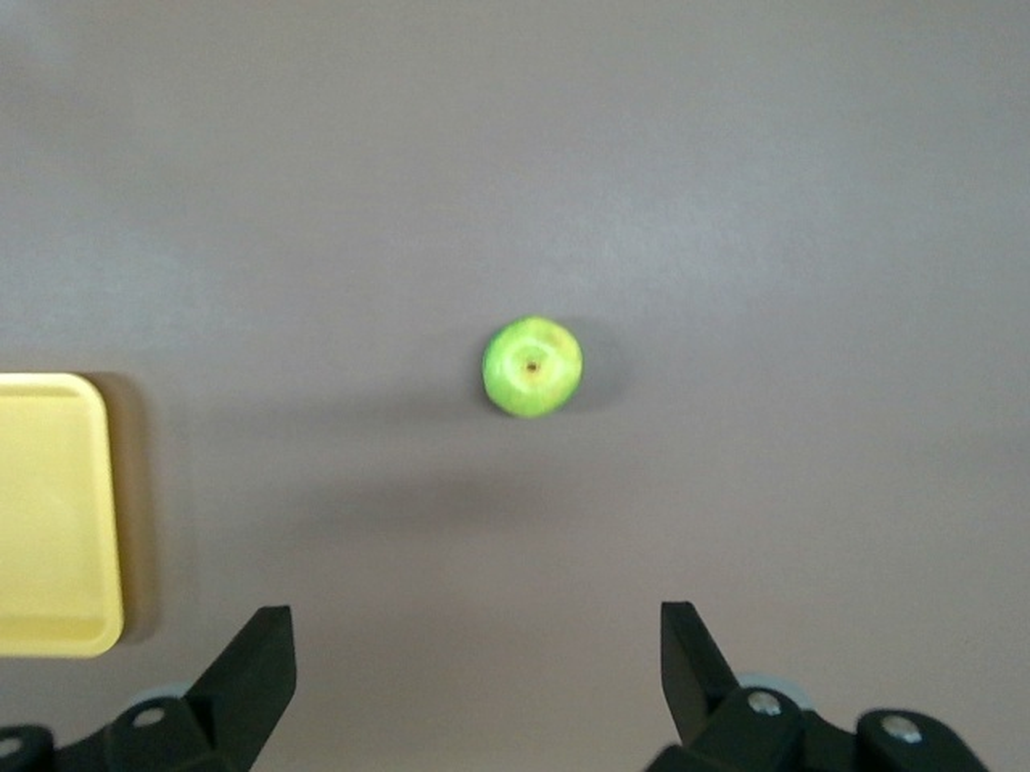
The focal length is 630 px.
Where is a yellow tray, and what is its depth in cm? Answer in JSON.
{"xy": [58, 542], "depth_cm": 58.4}
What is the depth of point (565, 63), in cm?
50.5
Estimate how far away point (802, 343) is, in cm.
52.1
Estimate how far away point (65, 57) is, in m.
0.533
